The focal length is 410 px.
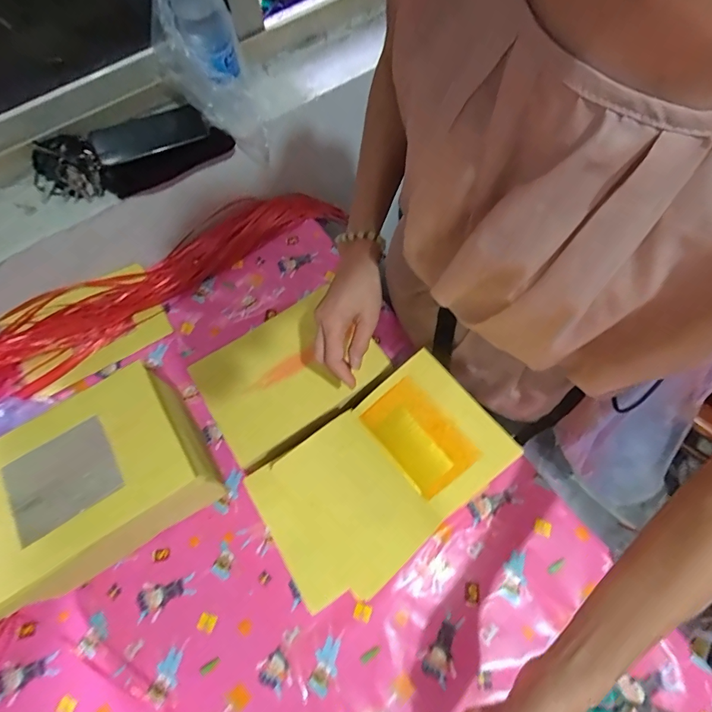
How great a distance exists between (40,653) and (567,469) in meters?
1.271

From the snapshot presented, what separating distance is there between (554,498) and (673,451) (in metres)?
0.455

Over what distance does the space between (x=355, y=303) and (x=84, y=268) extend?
1.687 ft

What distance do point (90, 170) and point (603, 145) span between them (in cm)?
71.0

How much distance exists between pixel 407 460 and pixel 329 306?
7.69 inches

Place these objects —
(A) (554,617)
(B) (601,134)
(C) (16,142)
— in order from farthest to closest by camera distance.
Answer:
(C) (16,142) → (A) (554,617) → (B) (601,134)

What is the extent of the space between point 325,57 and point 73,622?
926mm

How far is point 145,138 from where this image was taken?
2.075 ft

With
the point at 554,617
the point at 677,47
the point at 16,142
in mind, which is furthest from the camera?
the point at 16,142

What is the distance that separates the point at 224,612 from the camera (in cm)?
51.9

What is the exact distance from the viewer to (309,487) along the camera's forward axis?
0.433 metres

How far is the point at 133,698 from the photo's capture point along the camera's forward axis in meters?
0.487

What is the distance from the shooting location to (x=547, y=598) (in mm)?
506

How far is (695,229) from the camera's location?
0.598 ft

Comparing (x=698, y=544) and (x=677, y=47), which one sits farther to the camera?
(x=698, y=544)

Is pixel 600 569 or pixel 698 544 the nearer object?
pixel 698 544

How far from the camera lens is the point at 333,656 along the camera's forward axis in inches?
19.46

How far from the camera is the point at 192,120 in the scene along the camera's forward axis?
0.634 metres

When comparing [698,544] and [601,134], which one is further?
[698,544]

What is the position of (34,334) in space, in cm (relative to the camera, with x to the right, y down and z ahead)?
(-52.4, -3.4, 66.0)

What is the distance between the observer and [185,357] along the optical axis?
2.150 ft

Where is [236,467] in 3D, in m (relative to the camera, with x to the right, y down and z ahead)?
(-0.174, 0.162, 0.590)

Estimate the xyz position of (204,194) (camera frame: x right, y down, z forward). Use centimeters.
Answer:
(-25.7, -27.3, 68.5)
